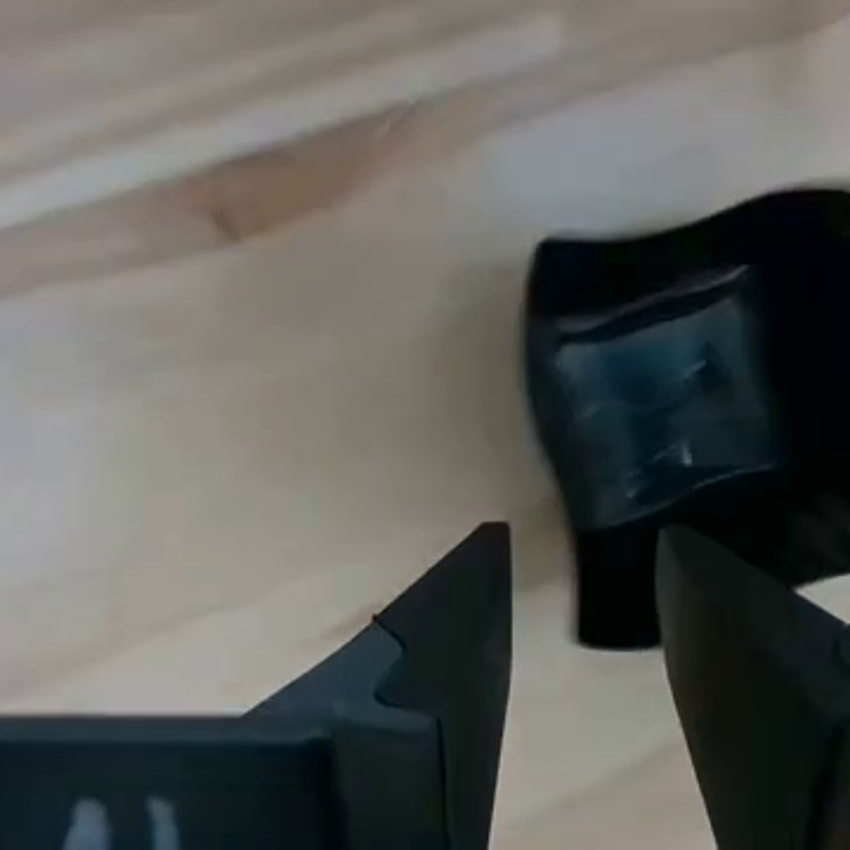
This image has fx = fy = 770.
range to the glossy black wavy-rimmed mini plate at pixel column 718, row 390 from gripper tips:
8.0 cm
